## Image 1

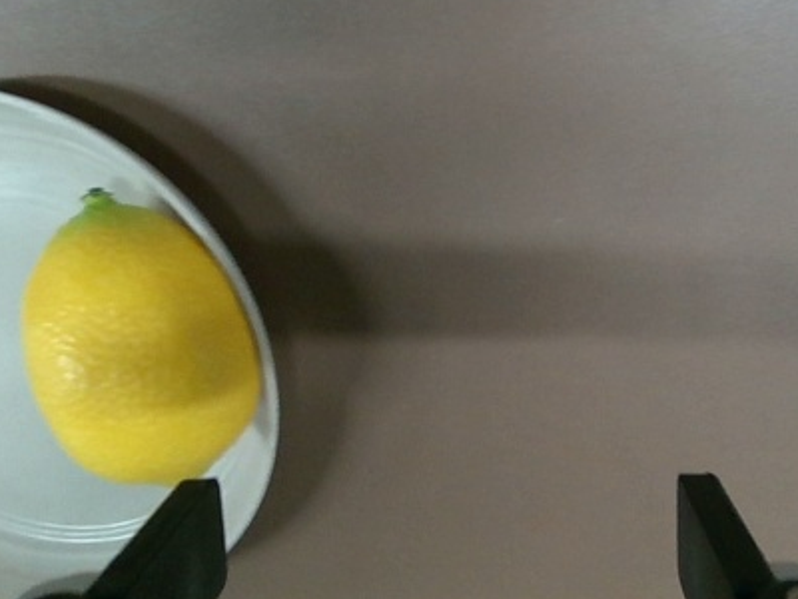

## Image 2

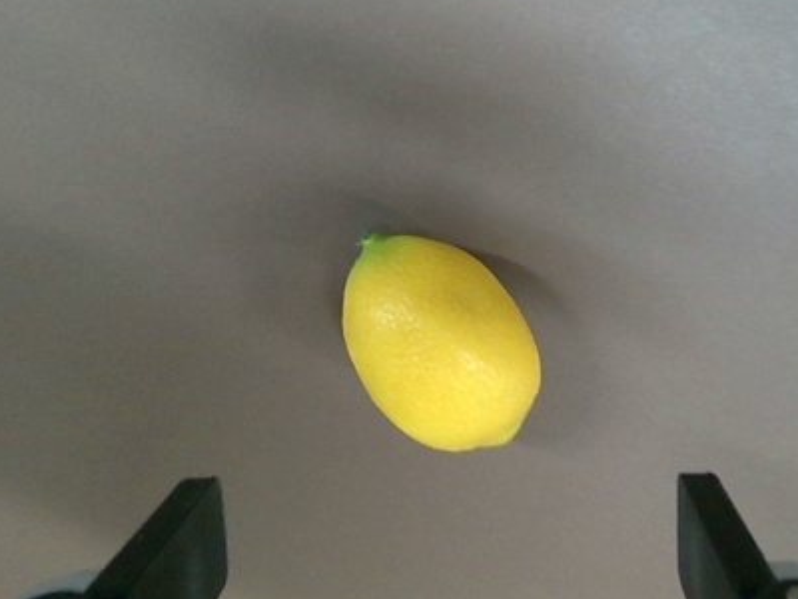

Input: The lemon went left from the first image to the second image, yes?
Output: no
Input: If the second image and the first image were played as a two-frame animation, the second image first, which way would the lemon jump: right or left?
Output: left
